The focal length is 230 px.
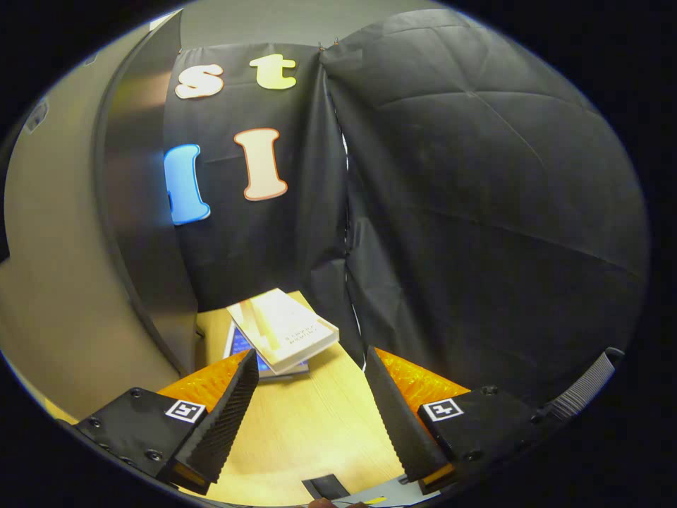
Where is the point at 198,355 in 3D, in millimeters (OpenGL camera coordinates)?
(-364, -308, -454)

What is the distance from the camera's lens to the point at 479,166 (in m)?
0.389

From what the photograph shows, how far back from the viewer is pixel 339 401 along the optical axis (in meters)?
0.365

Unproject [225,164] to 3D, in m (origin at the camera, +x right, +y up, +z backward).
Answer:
(-0.355, 0.335, -0.604)

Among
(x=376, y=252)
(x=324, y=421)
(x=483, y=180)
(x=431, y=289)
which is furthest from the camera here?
(x=376, y=252)

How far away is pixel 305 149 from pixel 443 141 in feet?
1.680

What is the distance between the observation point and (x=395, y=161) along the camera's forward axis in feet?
1.941

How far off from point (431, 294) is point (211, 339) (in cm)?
65.7

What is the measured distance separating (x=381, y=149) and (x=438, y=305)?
550 millimetres

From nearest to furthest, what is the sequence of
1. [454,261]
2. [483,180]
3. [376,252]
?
[483,180] → [454,261] → [376,252]

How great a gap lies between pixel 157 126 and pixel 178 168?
194mm

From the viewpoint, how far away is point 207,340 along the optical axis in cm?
51.4

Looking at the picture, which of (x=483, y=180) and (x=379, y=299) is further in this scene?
(x=379, y=299)

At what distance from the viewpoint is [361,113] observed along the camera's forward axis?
61.7cm

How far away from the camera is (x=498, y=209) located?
0.389 m

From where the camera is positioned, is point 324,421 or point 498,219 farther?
point 498,219

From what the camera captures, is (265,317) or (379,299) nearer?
(265,317)

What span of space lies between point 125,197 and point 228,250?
48.8 centimetres

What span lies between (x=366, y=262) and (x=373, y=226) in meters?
0.151

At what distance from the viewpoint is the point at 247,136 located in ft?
2.027

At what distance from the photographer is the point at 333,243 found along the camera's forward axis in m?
0.839

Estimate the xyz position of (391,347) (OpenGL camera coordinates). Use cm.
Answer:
(21.0, -39.9, -77.3)

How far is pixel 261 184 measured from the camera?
0.691 m
